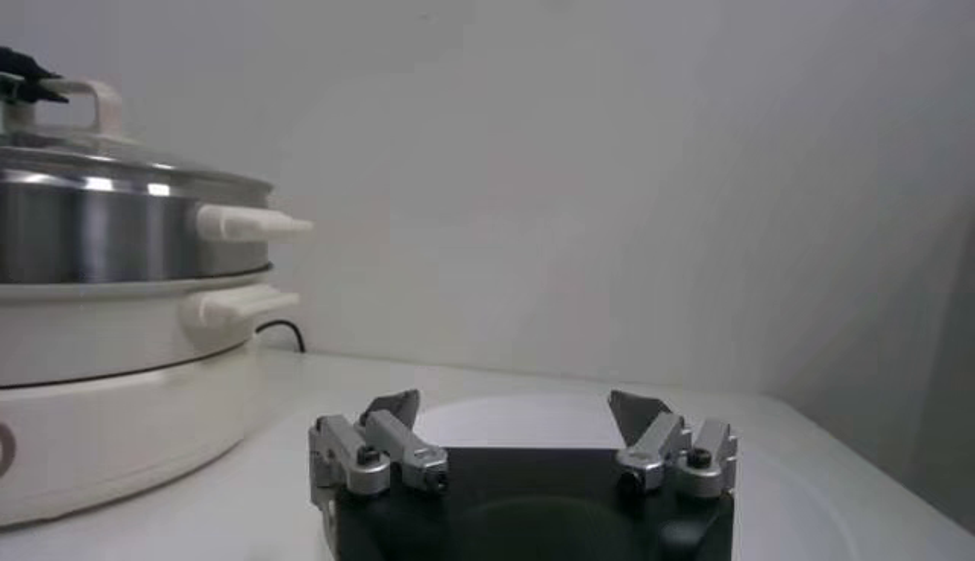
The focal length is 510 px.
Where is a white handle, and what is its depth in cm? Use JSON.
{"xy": [224, 223], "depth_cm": 33.4}
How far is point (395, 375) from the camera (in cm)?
63.3
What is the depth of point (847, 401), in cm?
65.5
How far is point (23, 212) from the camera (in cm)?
26.8
